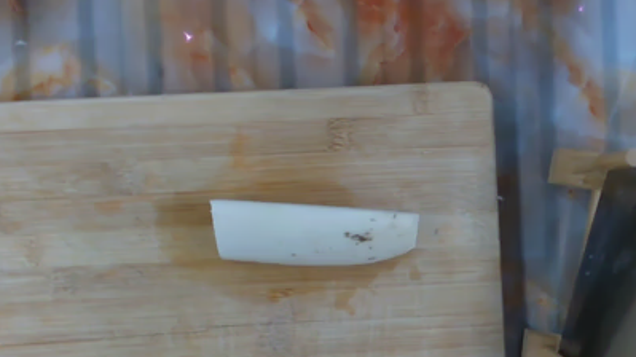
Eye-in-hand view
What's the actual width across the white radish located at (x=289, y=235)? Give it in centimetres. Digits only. 3.4
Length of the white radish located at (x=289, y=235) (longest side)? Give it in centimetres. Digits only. 11.3
